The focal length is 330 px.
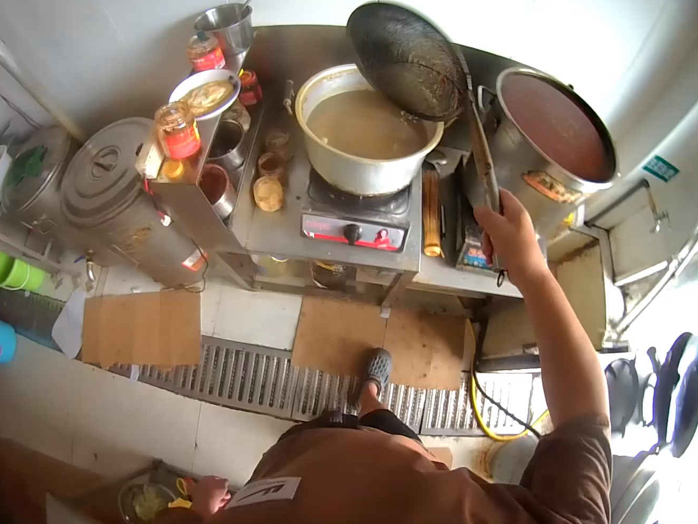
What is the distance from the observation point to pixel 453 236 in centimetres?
102.8

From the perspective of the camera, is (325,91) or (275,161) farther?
(275,161)

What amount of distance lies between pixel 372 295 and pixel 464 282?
49.7 centimetres

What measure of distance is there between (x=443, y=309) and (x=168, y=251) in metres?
1.123

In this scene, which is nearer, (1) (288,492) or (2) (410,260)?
(1) (288,492)

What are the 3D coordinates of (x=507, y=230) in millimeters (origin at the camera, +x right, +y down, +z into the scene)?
(196, -40, 369)

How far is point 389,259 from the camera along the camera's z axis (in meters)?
0.920

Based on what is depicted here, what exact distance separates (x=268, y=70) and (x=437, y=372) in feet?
4.409

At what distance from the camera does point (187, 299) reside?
140.6 cm

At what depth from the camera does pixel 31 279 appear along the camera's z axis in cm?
136.0

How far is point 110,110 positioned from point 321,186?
34.54 inches

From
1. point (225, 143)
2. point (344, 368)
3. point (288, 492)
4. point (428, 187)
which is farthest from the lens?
point (344, 368)

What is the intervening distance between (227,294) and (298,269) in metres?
0.353

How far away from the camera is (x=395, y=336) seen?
1.393 m

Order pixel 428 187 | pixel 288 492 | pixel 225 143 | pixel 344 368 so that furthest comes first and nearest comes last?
pixel 344 368
pixel 428 187
pixel 225 143
pixel 288 492

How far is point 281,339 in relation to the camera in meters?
1.382

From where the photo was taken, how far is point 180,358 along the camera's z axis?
4.296ft

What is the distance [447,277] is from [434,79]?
0.616 m

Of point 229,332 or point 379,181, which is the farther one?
point 229,332

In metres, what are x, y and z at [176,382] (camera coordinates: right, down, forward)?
(-0.778, 0.552, 1.276)

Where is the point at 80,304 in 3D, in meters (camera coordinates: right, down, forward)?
(-1.471, 0.221, 1.350)

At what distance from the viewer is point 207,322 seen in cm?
138.4

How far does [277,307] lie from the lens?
1418 millimetres
